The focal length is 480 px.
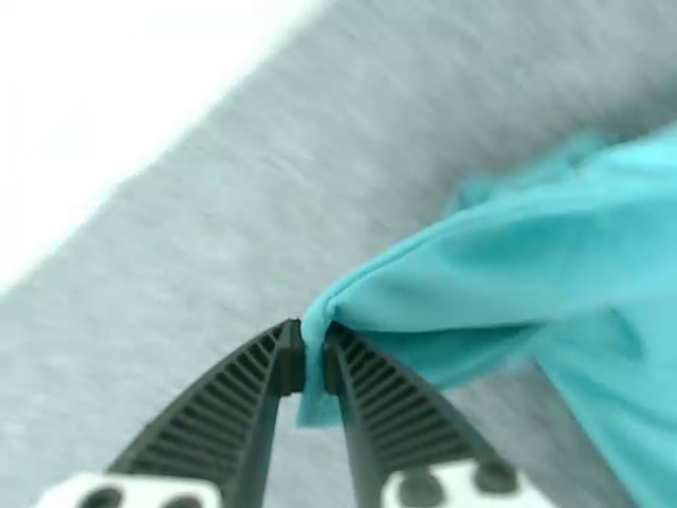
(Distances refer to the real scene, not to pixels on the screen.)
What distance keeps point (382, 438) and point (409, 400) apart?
0.012 meters

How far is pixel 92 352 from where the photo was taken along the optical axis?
38.8 centimetres

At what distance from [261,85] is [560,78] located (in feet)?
0.716

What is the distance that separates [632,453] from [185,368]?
28.4 cm

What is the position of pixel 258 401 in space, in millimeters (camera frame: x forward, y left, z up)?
(99, 16, -30)

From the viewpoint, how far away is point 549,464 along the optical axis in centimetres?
26.3

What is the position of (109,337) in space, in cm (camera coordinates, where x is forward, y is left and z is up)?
(38.5, 18.2, -6.5)

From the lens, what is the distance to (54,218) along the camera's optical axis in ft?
1.377

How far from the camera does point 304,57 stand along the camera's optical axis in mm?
375

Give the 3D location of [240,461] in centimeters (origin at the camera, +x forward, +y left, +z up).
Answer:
(8.2, 1.6, -3.5)

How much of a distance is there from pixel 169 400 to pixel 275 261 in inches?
5.08

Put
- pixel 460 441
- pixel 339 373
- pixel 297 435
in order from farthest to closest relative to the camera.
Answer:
pixel 297 435
pixel 339 373
pixel 460 441

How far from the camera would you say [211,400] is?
97 millimetres

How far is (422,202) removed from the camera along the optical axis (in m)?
0.320

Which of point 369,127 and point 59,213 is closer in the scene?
point 369,127

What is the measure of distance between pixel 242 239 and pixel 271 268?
3.4 centimetres

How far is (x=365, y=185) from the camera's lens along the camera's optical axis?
33.6 centimetres

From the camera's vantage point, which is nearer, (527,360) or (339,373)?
(339,373)

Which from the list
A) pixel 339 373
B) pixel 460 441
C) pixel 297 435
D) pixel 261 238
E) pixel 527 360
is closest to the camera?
pixel 460 441

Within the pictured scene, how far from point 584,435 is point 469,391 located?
0.207 ft

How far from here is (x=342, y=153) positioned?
34.8cm

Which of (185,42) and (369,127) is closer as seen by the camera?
(369,127)

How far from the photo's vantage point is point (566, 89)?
0.303m
